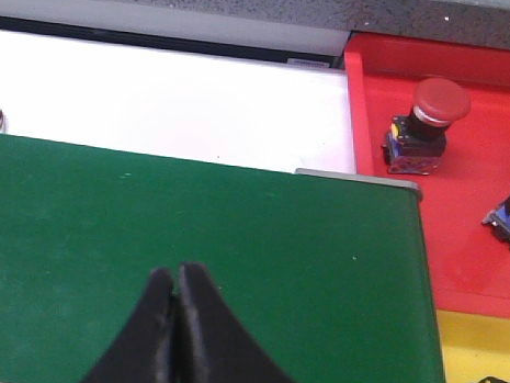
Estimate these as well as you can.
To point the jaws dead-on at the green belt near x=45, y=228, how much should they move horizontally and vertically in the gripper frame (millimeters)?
Left: 74 millimeters, down: 72 millimeters
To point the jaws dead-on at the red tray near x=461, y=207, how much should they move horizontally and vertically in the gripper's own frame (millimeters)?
Right: 210 millimeters, down: 100 millimeters
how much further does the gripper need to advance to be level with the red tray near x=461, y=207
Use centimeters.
26 centimeters
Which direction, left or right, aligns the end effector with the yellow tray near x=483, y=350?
Right
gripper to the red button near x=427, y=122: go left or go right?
Right
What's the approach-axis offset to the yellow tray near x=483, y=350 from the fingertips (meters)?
0.17 meters
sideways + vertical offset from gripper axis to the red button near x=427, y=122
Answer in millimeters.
Right: 172 millimeters, down: 34 millimeters
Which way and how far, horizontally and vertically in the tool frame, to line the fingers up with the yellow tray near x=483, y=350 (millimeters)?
Right: 188 millimeters, down: 154 millimeters
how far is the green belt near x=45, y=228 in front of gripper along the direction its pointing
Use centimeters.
18 centimeters
